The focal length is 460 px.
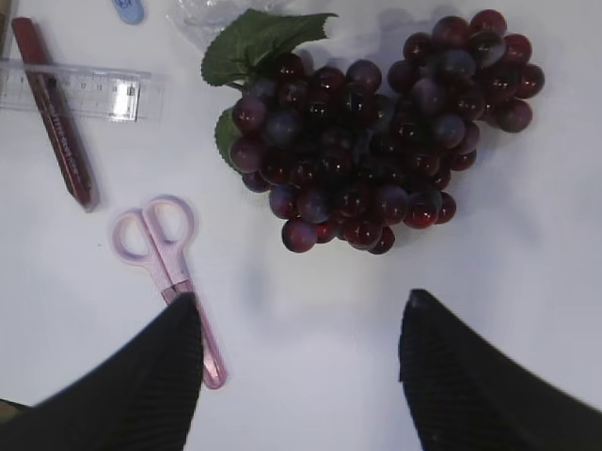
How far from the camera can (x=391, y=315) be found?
0.910 feet

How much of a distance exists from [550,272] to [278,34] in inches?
7.94

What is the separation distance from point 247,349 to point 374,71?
0.589ft

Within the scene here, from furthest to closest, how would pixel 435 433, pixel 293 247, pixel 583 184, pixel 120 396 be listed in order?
pixel 583 184
pixel 293 247
pixel 435 433
pixel 120 396

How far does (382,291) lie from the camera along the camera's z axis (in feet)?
0.911

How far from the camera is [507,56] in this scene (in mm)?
242

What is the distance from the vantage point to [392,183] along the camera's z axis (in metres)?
0.223

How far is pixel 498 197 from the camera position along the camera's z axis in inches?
10.69

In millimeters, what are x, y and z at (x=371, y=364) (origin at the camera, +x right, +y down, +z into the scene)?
(41, 94, 279)

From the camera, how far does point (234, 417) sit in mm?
287

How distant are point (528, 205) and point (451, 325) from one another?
0.202m

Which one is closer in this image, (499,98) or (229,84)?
(499,98)

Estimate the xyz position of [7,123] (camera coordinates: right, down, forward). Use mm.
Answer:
(-191, -54, 301)

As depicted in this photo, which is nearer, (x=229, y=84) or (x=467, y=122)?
(x=467, y=122)

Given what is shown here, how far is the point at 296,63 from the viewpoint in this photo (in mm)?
250

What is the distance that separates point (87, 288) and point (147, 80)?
13.8cm

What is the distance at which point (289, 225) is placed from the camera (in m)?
0.232
